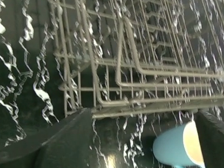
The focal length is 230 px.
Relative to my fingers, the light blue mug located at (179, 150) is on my right.
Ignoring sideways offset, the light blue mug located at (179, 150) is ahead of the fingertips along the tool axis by 11.0 centimetres.
